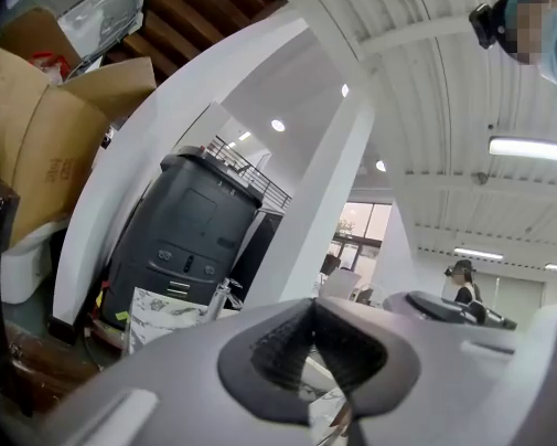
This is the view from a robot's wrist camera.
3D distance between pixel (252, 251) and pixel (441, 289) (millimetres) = 5309
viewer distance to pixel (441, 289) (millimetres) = 3115
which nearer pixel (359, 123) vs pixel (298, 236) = pixel (298, 236)
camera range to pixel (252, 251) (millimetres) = 1165
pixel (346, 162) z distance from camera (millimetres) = 885
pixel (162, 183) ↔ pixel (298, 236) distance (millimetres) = 660
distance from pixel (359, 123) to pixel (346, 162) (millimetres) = 350
